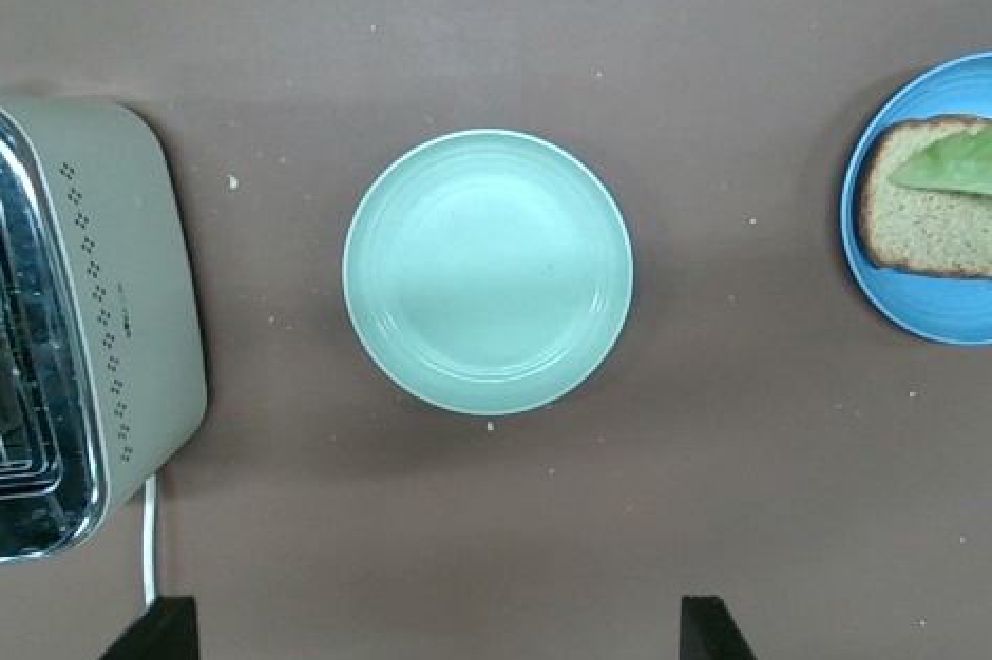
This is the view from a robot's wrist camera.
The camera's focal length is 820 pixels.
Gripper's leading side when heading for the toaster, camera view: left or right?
Left

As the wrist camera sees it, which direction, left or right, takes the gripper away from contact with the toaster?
Right

